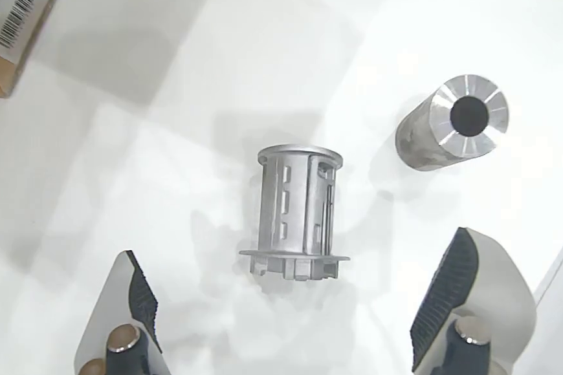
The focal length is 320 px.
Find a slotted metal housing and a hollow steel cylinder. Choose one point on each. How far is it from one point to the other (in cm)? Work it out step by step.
Slotted metal housing: at (295, 210), depth ~ 15.4 cm
Hollow steel cylinder: at (453, 121), depth ~ 13.9 cm
Gap in the image plane ~ 8.2 cm
Depth gap = 15.4 - 13.9 = 1.5 cm
Straight-line distance = sqrt(gap in the image plane**2 + depth gap**2) = sqrt(8.2**2 + 1.5**2) = 8.3 cm
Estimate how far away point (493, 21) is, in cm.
18.7
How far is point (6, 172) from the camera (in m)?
0.196
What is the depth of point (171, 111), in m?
0.193
